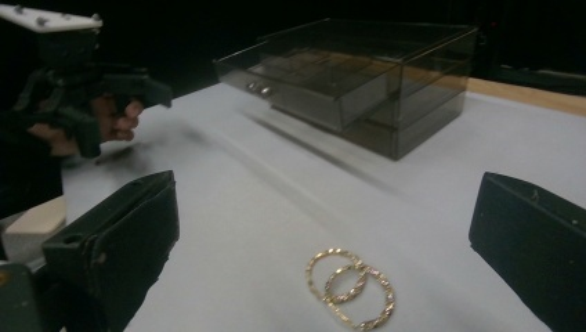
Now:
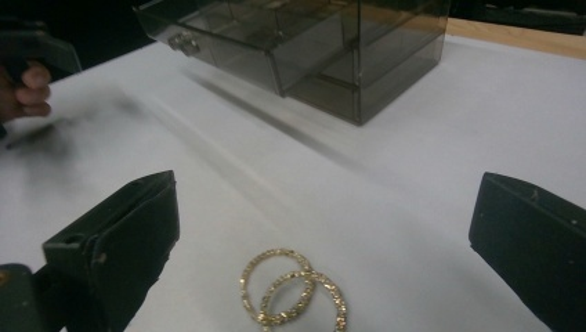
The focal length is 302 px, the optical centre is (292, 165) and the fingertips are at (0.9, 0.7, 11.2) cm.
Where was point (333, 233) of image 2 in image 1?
[379, 239]
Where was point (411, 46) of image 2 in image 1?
[438, 99]
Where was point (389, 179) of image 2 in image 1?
[422, 202]
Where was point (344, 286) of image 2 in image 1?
[390, 279]
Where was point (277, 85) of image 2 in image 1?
[340, 123]
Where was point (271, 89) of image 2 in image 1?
[333, 126]
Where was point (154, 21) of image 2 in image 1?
[227, 70]
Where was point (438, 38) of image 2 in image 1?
[460, 94]
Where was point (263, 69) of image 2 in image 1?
[329, 111]
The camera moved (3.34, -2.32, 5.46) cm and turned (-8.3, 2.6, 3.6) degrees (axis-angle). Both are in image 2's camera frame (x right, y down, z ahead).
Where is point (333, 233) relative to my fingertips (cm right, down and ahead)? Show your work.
Match in image 1: (379, 239)
Lens distortion: small
With the camera's turn undone = (379, 239) rotated by (8.3, -2.6, -3.6) degrees = (365, 188)
Shift in y = 188 - 233 = -45 px
Pixels from centre = 188 - 165 = 23 px
Depth = (focal length × move down - pixels from centre × move ahead) / shift = (302 × (-2.32) - 23 × 5.46) / (-45) = (-700.64 - 125.58) / (-45) = -826.22 / (-45) = 18.4 cm
Right of the camera = (x - centre x) × depth / focal length = (333 - 292) × 18.4 / 302 = 2.5 cm
Down from the camera = (y - centre y) × depth / focal length = (233 - 165) × 18.4 / 302 = 4.1 cm
Offset = (right, down, depth) - fingertips = (2.5, 4.1, 18.4) - (0.9, 0.7, 11.2) = (1.6, 3.4, 7.2) cm
Between the fingers? no
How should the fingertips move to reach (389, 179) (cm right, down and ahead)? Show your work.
Match in image 1: (422, 202)
Lens distortion: small
With the camera's turn undone = (422, 202) rotated by (8.3, -2.6, -3.6) degrees = (406, 150)
Shift in y = 150 - 179 = -29 px
Pixels from centre = 150 - 165 = -15 px
Depth = (focal length × move down - pixels from centre × move ahead) / shift = (302 × (-2.32) - (-15) × 5.46) / (-29) = (-700.64 - (-81.9)) / (-29) = -618.74 / (-29) = 21.3 cm
Right of the camera = (x - centre x) × depth / focal length = (389 - 292) × 21.3 / 302 = 6.8 cm
Down from the camera = (y - centre y) × depth / focal length = (179 - 165) × 21.3 / 302 = 1.0 cm
Offset = (right, down, depth) - fingertips = (6.8, 1.0, 21.3) - (0.9, 0.7, 11.2) = (5.9, 0.3, 10.1) cm
Between the fingers? no
